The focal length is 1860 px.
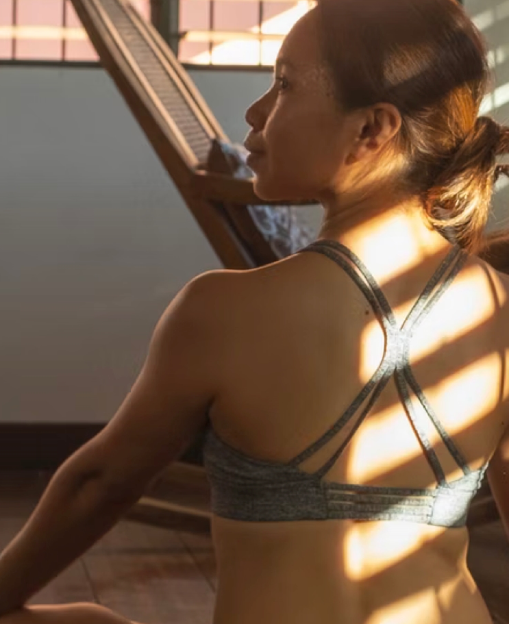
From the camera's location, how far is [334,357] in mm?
1552

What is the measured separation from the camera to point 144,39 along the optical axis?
3.87 metres

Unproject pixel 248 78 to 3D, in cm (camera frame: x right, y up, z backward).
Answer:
(-2, 58, -466)

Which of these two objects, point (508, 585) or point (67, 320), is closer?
point (508, 585)

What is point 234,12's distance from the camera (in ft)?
15.4

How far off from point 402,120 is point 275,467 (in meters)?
0.31

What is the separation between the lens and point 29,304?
4534 mm

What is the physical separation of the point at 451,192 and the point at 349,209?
9 centimetres

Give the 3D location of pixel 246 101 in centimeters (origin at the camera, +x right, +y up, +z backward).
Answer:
(-2, 53, -465)

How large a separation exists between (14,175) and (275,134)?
299cm

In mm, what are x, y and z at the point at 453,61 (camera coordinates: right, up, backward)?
(168, 210, -1560)

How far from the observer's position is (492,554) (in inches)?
139

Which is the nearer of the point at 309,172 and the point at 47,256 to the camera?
the point at 309,172

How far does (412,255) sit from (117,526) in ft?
8.27

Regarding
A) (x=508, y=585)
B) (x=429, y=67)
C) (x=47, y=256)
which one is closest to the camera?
(x=429, y=67)

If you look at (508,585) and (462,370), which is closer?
(462,370)

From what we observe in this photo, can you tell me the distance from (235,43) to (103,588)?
6.21 feet

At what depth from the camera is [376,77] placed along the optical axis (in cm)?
155

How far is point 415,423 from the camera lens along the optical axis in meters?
1.57

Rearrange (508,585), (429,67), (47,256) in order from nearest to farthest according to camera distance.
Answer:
1. (429,67)
2. (508,585)
3. (47,256)

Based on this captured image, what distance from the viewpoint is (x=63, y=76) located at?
4554 mm

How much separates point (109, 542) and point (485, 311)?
215 cm

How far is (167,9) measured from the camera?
183 inches
